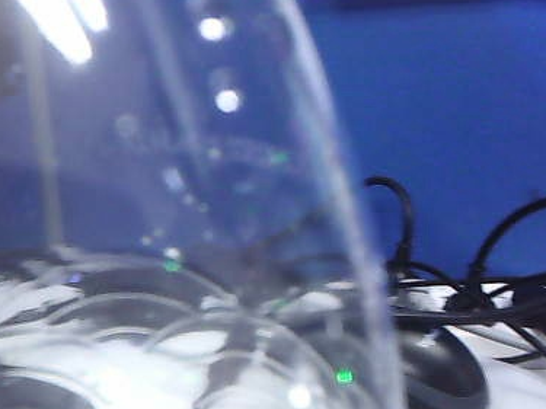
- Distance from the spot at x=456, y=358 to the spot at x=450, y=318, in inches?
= 0.8
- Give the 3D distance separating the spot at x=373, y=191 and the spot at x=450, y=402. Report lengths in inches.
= 9.5
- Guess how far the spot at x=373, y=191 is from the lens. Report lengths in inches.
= 19.7
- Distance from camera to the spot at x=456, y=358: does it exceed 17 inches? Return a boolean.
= False
